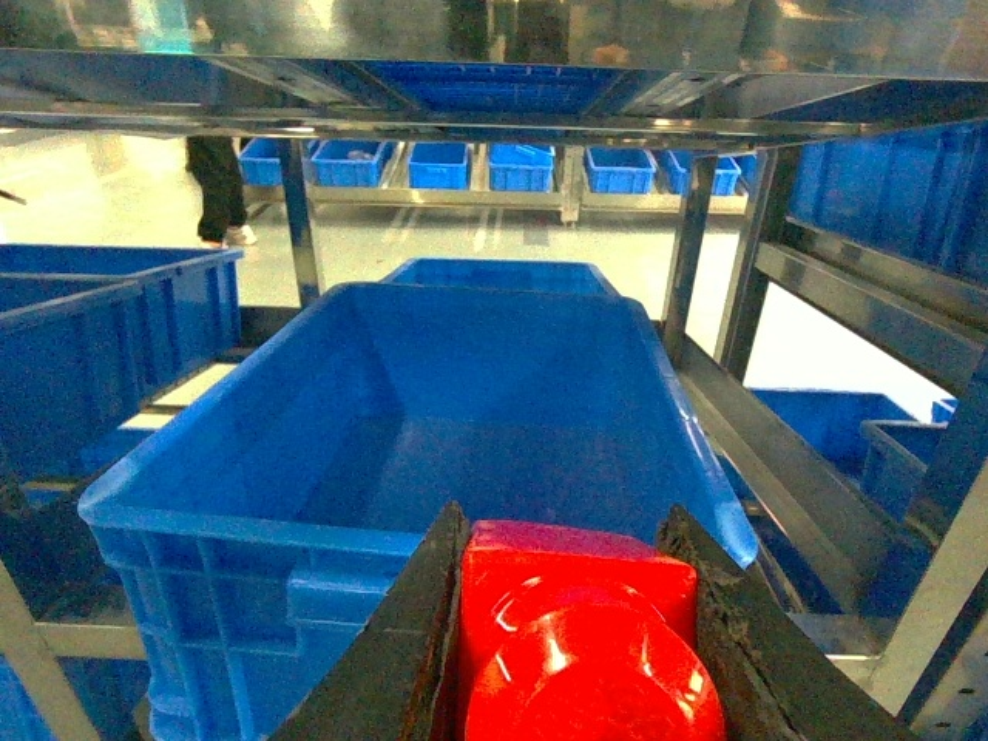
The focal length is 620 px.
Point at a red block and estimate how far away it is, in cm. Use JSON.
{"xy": [578, 618], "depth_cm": 6.9}
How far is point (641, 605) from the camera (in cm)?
7.5
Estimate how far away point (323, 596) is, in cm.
27.5
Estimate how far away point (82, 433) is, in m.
0.693
